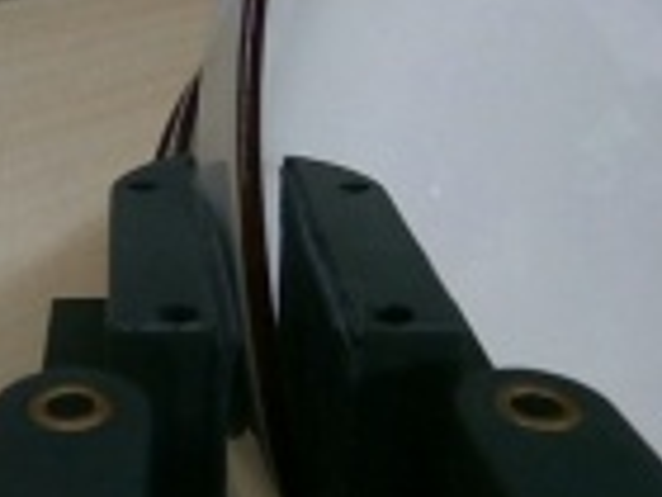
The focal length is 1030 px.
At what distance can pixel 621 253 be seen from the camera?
20.0 centimetres

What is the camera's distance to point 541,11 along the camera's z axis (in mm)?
188

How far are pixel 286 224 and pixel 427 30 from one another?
0.275ft

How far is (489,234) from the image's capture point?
18.0 centimetres

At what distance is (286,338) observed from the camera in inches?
3.58

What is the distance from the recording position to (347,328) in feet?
0.257

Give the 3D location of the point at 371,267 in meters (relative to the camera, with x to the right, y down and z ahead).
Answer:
(0.003, 0.001, 0.086)

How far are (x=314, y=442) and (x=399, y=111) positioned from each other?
9.3 cm

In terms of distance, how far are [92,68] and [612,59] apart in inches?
3.81

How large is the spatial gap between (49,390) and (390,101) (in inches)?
4.15

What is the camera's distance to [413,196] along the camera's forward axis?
0.169 meters

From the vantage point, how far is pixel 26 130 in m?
0.174

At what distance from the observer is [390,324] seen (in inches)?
3.18

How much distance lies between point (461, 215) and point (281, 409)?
94mm

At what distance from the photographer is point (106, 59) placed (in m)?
0.192

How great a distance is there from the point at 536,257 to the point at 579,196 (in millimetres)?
16

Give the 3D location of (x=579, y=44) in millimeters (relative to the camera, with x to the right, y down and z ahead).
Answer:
(44, -37, 194)

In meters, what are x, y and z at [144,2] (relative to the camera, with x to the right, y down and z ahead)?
(-0.038, -0.051, 0.206)
